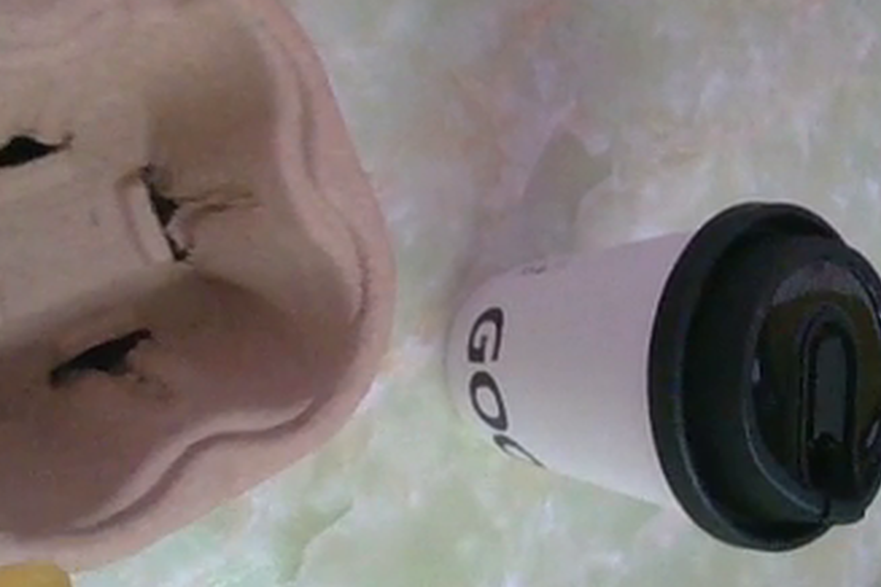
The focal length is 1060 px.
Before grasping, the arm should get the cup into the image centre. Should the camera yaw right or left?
Right
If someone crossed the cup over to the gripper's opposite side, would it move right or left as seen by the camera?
Left
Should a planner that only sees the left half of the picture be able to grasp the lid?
No
